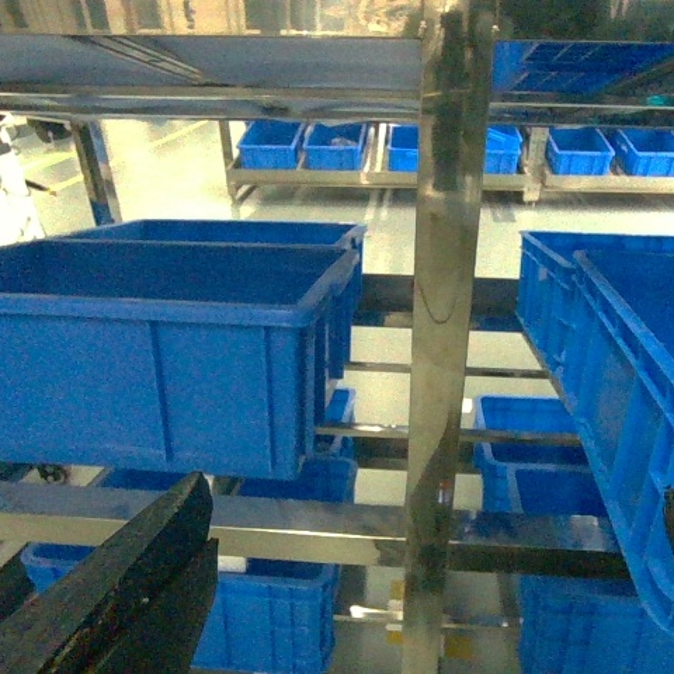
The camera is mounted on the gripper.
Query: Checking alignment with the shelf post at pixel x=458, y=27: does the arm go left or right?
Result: right
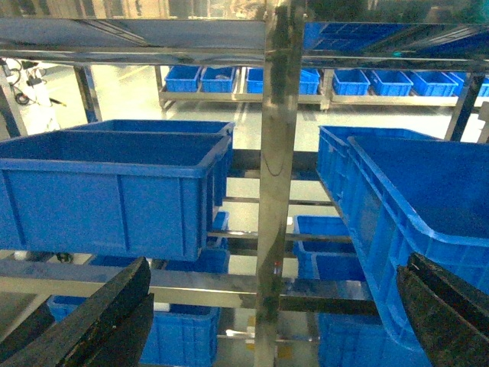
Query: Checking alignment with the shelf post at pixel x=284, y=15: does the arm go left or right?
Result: right
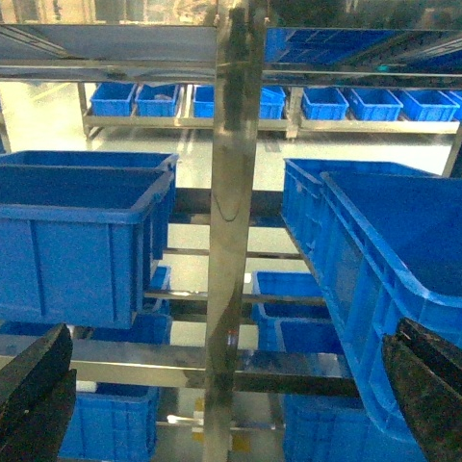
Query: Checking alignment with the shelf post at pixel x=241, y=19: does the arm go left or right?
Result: right
